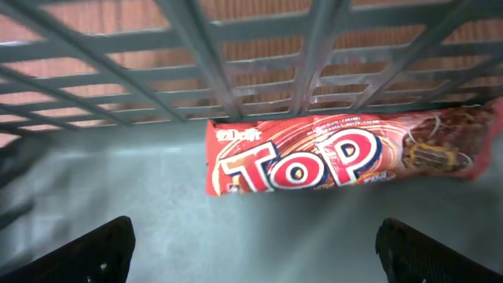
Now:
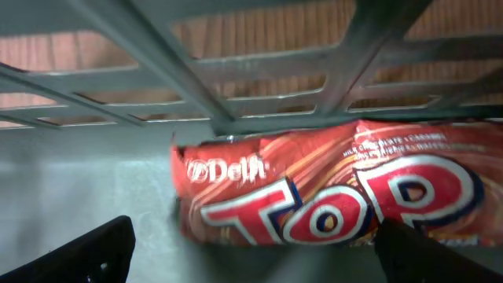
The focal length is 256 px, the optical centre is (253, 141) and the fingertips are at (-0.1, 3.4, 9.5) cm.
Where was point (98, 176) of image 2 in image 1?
[149, 158]
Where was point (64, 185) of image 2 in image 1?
[126, 165]
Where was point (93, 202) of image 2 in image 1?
[145, 176]
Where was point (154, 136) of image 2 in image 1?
[190, 129]
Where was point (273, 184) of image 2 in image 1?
[263, 144]
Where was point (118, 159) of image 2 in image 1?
[163, 146]
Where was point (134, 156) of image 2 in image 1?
[174, 144]
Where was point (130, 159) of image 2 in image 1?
[172, 146]
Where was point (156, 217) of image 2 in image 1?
[189, 184]
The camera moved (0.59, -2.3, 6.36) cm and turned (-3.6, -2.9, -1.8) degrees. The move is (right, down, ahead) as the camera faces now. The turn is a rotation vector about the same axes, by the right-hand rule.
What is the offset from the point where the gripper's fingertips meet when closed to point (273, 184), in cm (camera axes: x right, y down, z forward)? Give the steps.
Same point in image 1: (263, 144)
Lens distortion: small
Without the rotation = (263, 144) rotated by (3.6, 2.9, 1.8) degrees = (276, 128)
Shift in y = 128 - 184 = -56 px
Pixels from centre = 128 - 141 = -13 px
Depth = (focal length × move down - pixels from centre × move ahead) / shift = (256 × (-2.3) - (-13) × 6.36) / (-56) = (-588.8 - (-82.68)) / (-56) = -506.12 / (-56) = 9.0 cm
Right of the camera = (x - centre x) × depth / focal length = (273 - 253) × 9.0 / 256 = 0.7 cm
Down from the camera = (y - centre y) × depth / focal length = (184 - 141) × 9.0 / 256 = 1.5 cm
From the fingertips = (right, down, depth) - fingertips = (0.7, 1.5, 9.0) - (-0.1, 3.4, 9.5) = (0.8, -1.9, -0.5) cm
Would closing now pinch that exact spot? no
